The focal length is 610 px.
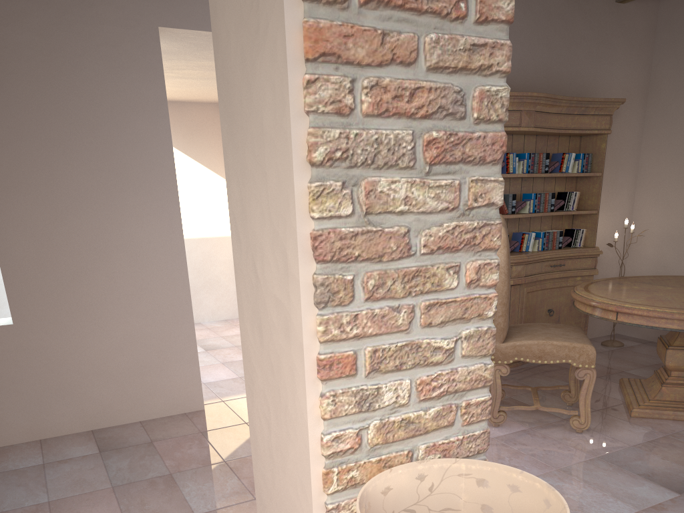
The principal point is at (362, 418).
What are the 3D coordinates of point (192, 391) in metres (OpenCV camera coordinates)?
(-1.14, -0.18, 4.04)

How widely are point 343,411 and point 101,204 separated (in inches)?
116

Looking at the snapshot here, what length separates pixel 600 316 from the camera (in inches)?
141

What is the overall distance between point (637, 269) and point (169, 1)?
172 inches

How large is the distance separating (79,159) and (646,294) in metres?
3.38

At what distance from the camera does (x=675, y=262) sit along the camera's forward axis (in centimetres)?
526

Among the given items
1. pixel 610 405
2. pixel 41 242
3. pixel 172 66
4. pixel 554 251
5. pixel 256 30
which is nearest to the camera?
pixel 256 30

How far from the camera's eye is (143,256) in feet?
12.0

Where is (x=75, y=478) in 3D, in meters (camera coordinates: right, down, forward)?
(-1.49, 0.31, 3.16)

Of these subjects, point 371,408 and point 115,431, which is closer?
point 371,408

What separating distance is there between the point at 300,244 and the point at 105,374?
306 cm

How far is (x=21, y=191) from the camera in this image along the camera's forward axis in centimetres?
325

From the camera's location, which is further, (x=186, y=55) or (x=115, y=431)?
(x=186, y=55)

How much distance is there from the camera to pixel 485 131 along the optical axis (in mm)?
1162

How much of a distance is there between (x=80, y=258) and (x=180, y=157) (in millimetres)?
3292

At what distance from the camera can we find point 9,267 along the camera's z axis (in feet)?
10.9

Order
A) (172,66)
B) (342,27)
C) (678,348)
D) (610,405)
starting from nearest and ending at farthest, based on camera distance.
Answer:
(342,27), (678,348), (610,405), (172,66)

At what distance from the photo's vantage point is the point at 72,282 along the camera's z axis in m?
3.50

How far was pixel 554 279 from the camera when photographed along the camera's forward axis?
497 centimetres

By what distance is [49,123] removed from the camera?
3.22 m

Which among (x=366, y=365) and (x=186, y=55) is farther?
(x=186, y=55)

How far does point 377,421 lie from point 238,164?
599mm

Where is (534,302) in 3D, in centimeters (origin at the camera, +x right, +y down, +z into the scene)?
(139, -94, 491)
